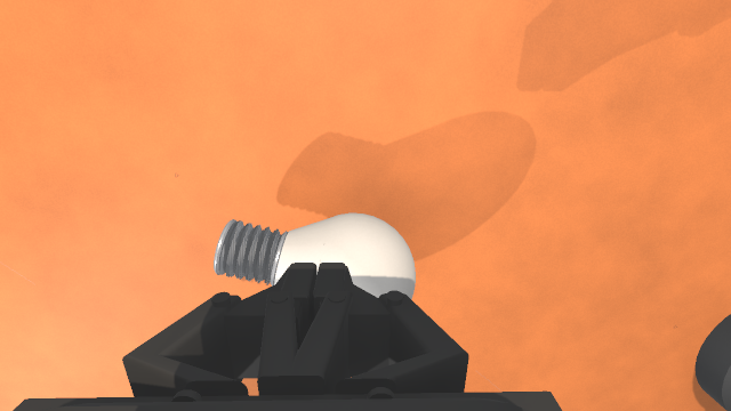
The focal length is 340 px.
To line the gripper up with the surface at (487, 360), it needs to move 9.3 cm right.
Projected onto the approach axis, the distance from the fingertips to the bulb at (320, 242) comes to 2.9 cm.
The horizontal and vertical correction to target the surface at (520, 102) is 9.0 cm right and 5.7 cm up.
